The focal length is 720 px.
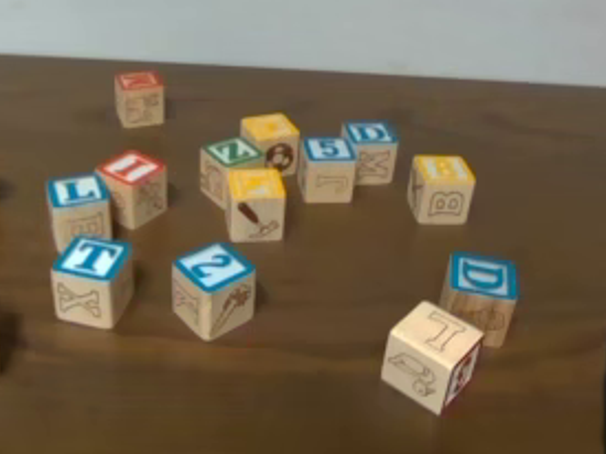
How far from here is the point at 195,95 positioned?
55.3cm

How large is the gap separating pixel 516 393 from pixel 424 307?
57 mm

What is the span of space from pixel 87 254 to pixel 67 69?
11.78 inches

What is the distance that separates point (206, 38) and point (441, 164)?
0.260 metres

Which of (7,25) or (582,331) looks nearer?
(582,331)

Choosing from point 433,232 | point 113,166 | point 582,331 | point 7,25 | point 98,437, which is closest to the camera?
point 98,437

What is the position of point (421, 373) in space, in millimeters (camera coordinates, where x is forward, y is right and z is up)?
(311, 49, -61)

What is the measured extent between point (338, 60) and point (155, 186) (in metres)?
0.262

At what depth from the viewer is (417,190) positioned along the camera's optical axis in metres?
0.429

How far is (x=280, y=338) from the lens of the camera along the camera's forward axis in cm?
34.6

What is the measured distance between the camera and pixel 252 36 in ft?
1.950

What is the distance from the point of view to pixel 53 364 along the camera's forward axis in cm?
31.8

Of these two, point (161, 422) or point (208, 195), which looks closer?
point (161, 422)

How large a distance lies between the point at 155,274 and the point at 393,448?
151 mm

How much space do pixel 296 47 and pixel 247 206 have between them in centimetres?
25.5

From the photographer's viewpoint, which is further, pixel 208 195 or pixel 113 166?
pixel 208 195

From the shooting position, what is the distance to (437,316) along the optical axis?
0.321 metres

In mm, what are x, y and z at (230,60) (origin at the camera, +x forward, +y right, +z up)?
(606, -63, 144)

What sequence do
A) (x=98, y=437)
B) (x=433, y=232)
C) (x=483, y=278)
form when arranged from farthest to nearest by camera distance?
1. (x=433, y=232)
2. (x=483, y=278)
3. (x=98, y=437)

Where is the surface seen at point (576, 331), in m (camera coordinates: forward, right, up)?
(0.370, 0.134, -0.051)

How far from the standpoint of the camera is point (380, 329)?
0.357 meters

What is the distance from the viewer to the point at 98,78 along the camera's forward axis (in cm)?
56.7

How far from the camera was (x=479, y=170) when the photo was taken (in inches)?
19.43
